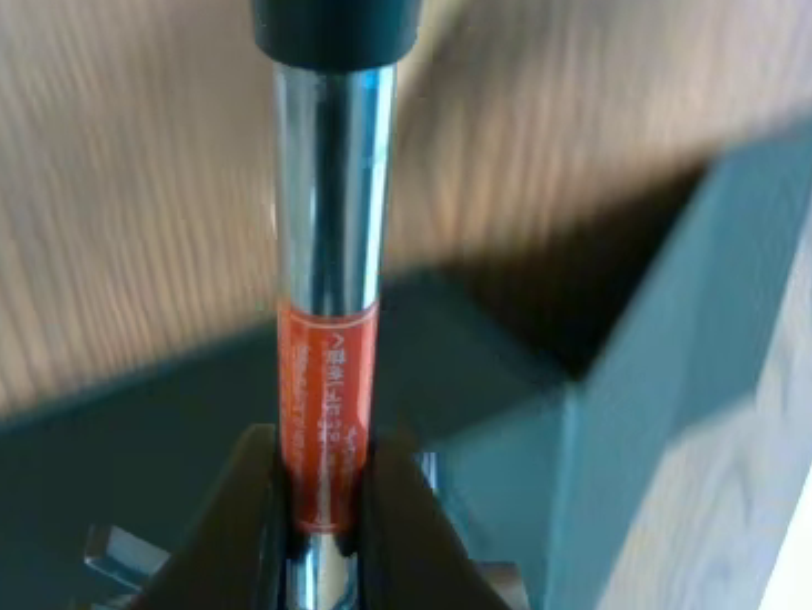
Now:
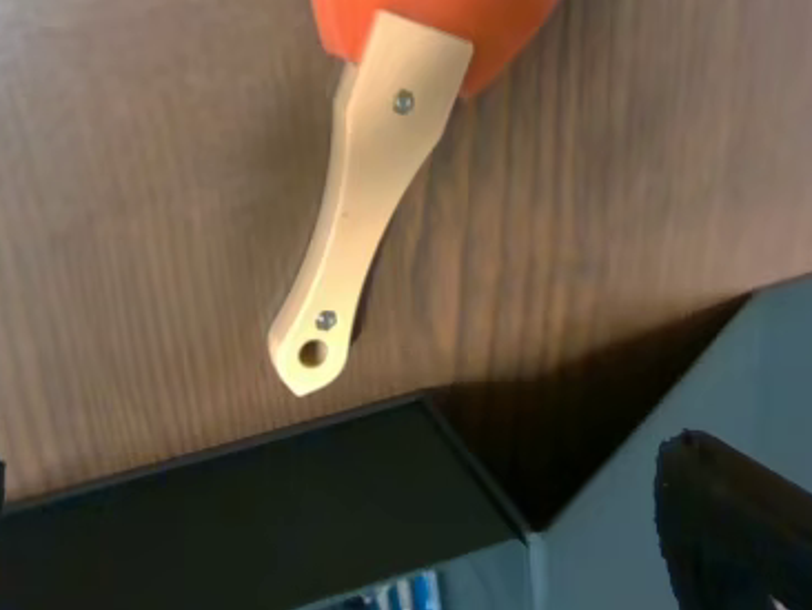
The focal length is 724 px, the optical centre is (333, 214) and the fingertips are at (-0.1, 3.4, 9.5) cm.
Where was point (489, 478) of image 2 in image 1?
[510, 346]
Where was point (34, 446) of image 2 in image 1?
[21, 351]
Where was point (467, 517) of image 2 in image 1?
[493, 381]
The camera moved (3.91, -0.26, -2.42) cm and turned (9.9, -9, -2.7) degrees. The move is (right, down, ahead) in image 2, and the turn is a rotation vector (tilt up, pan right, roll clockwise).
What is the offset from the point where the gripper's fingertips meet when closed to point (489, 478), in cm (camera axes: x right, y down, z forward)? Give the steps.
Match in image 1: (510, 346)
Lens distortion: small
Corrected for the turn = (510, 346) rotated by (-9.9, 9, 2.7) degrees = (639, 504)
Shift in x = 639 - 489 = 150 px
Pixels from centre = 639 - 333 = 306 px
Depth = (focal length · move right - pixels from centre · move ahead) / shift = (724 · 3.91 - 306 · (-2.42)) / 150 = (2830.84 - (-740.52)) / 150 = 3571.36 / 150 = 23.8 cm
Right of the camera = (x - centre x) · depth / focal length = (489 - 333) · 23.8 / 724 = 5.1 cm
Down from the camera = (y - centre y) · depth / focal length = (478 - 214) · 23.8 / 724 = 8.7 cm
From the fingertips = (right, down, depth) - fingertips = (5.1, 8.7, 23.8) - (-0.1, 3.4, 9.5) = (5.2, 5.3, 14.3) cm
If I closed now, would that point be between the fingertips? no
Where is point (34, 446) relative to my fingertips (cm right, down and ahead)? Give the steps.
Match in image 1: (21, 351)
Lens distortion: small
Corrected for the turn = (21, 351) rotated by (-9.9, 9, 2.7) degrees = (129, 463)
Shift in x = 129 - 34 = 95 px
Pixels from centre = 129 - 333 = -204 px
Depth = (focal length · move right - pixels from centre · move ahead) / shift = (724 · 3.91 - (-204) · (-2.42)) / 95 = (2830.84 - 493.68) / 95 = 2337.16 / 95 = 24.6 cm
Right of the camera ≈ -10.3 cm
Down from the camera ≈ 8.0 cm
From the fingertips = (right, down, depth) - fingertips = (-10.3, 8.0, 24.6) - (-0.1, 3.4, 9.5) = (-10.2, 4.6, 15.1) cm
If I closed now, would that point be between the fingertips? no
